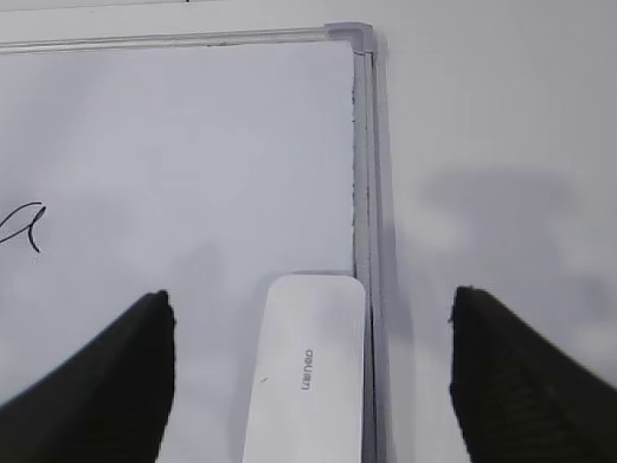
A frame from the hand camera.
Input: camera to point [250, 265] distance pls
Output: 0.412 m from the camera.
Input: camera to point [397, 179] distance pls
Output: 0.450 m from the camera.
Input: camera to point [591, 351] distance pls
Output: 0.356 m from the camera.
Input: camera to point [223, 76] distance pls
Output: 0.543 m from the camera.
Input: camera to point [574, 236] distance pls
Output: 0.404 m from the camera.
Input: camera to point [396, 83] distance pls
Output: 0.517 m from the camera.
